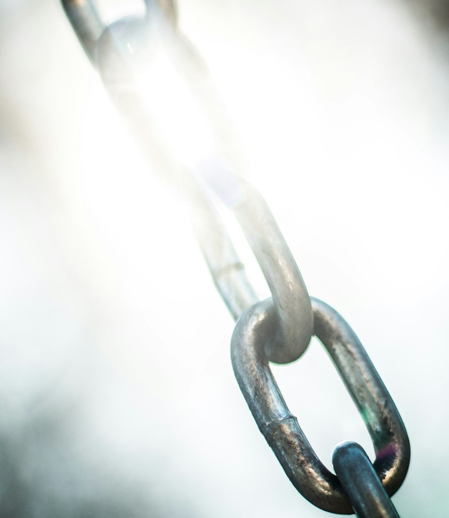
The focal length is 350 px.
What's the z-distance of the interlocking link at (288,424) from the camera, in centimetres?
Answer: 5.7 cm
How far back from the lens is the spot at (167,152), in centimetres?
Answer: 6.5 cm
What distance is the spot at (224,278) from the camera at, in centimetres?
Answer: 7.0 cm
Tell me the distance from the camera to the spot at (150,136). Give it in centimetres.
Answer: 6.4 cm
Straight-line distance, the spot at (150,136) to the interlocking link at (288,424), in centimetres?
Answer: 5.5 cm
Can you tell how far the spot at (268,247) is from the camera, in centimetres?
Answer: 5.7 cm
